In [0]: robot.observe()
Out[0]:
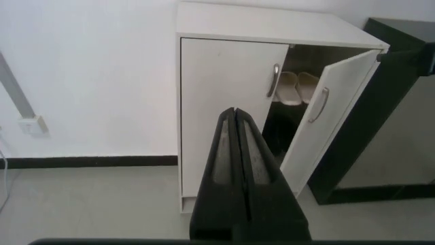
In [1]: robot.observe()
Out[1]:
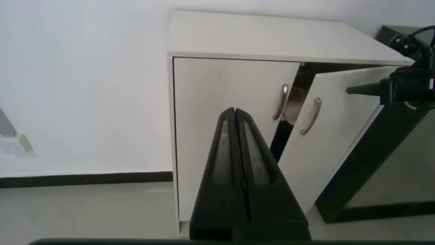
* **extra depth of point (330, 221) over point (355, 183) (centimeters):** 19
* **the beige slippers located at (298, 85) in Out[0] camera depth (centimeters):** 78
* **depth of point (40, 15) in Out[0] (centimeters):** 70
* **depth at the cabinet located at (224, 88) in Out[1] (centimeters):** 46
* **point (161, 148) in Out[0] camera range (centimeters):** 114
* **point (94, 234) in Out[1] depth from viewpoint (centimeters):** 89
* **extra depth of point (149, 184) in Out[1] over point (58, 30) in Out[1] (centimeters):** 47
